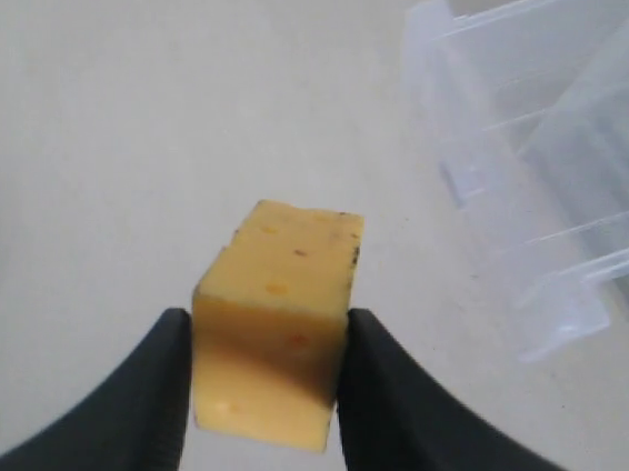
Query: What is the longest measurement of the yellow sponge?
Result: Roughly 6.2 cm.
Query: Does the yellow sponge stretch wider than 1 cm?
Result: Yes.
